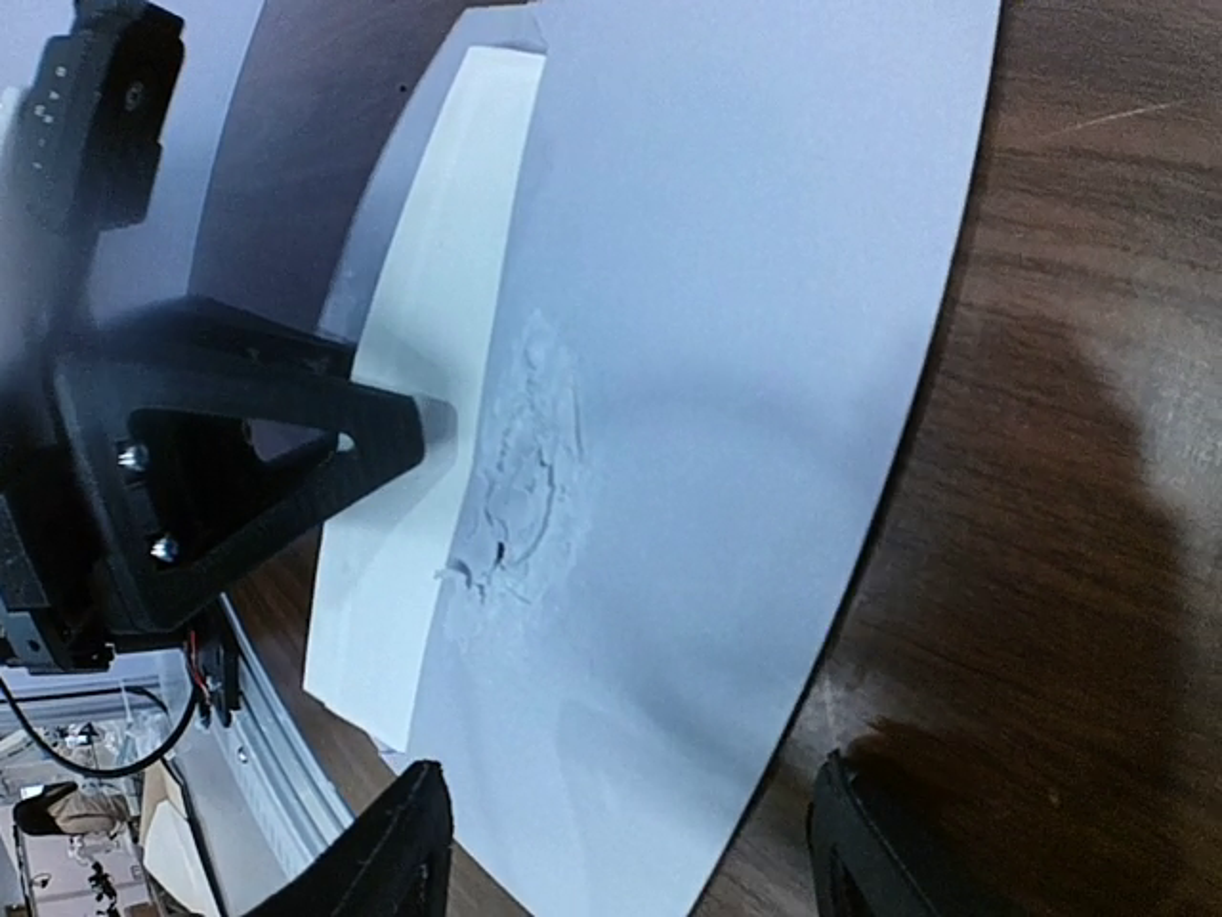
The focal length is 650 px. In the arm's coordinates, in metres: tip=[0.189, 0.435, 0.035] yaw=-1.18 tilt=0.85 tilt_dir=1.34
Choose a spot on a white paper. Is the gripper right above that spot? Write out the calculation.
White paper: at (426, 339)
Where the gripper would land: (710, 759)
Error right in the picture ~ -0.075 m
Error up in the picture ~ 0.087 m
Picture right, in the arm's axes = (cos(yaw), sin(yaw)) = (cos(-1.18), sin(-1.18)) = (0.381, -0.925)
Picture up, in the arm's axes = (-sin(yaw), cos(yaw)) = (0.925, 0.381)
Move = error right * picture right + error up * picture up = -0.075 * (0.381, -0.925) + 0.087 * (0.925, 0.381) = (0.052, 0.103) m
Target = tip + move = (0.189, 0.435) + (0.052, 0.103) = (0.241, 0.538) m
Distance to move = sqrt(0.052**2 + 0.103**2) = 0.115 m
Lined up (within 0.02 m)? 0.115 >= 0.02, so no
